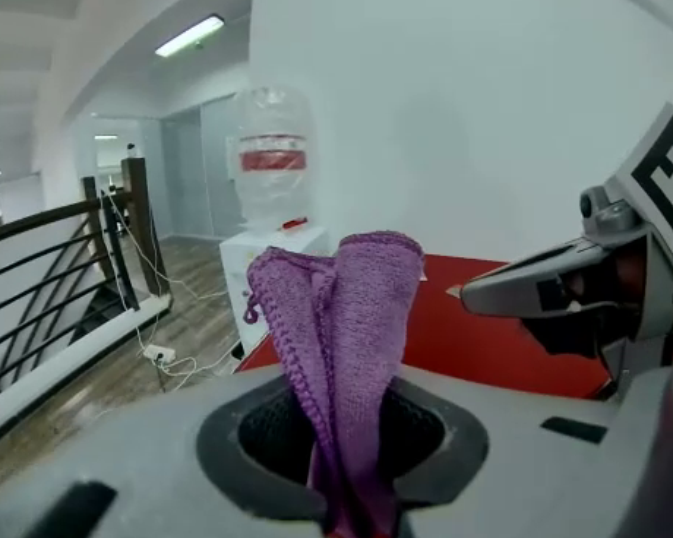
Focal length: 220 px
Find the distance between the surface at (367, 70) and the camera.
approx. 61.9 centimeters

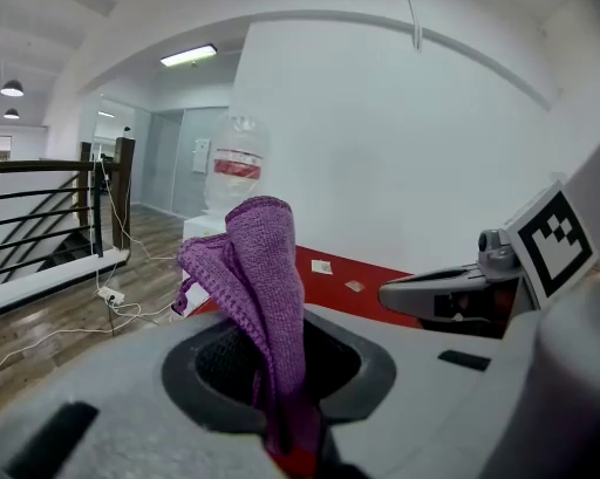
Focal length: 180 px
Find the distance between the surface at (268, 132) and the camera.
approx. 70.7 centimeters

